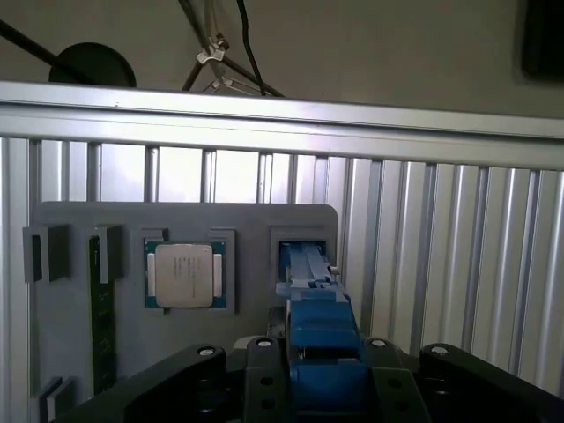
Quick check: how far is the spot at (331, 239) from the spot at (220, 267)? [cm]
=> 7.9 cm.
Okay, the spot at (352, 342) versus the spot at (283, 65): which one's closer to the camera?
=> The spot at (352, 342).
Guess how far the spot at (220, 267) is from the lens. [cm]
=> 22.9 cm.
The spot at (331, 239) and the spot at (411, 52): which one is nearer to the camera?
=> The spot at (331, 239).
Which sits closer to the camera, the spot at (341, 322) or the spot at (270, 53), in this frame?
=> The spot at (341, 322).
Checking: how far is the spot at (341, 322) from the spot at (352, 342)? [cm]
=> 0.8 cm.
